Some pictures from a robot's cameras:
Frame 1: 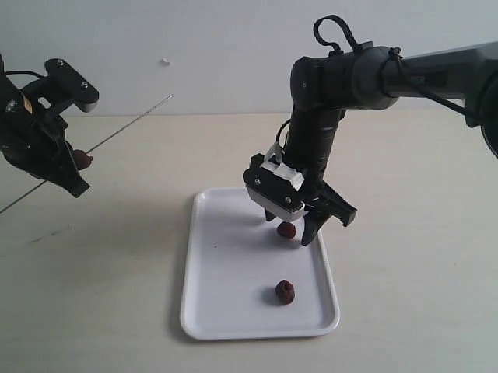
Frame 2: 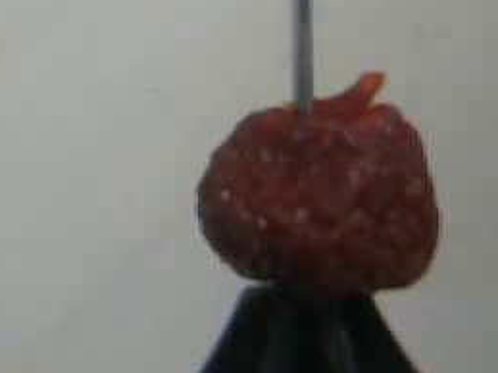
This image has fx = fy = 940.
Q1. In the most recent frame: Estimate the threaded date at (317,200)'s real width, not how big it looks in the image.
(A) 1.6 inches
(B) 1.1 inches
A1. B

